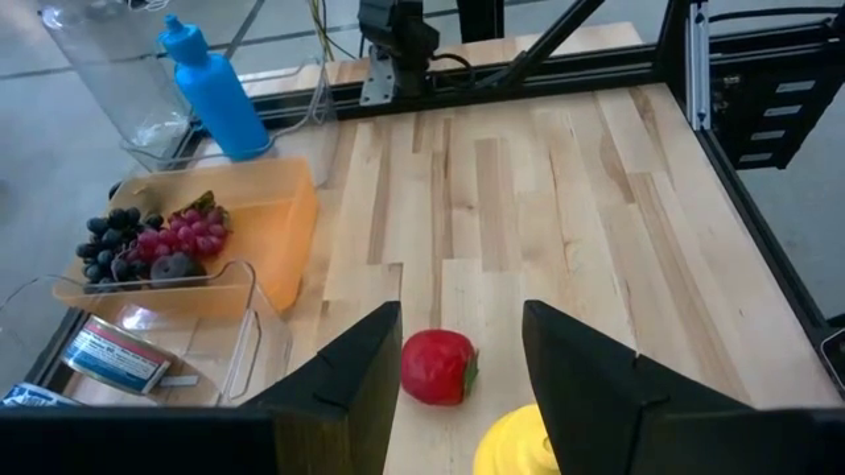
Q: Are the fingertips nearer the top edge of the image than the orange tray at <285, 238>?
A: Nope.
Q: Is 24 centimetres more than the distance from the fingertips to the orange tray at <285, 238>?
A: Nope.
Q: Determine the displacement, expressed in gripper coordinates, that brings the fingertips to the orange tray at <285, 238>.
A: 16.0 centimetres to the left; 9.6 centimetres down; 33.0 centimetres forward.
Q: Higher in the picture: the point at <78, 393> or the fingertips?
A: The fingertips.
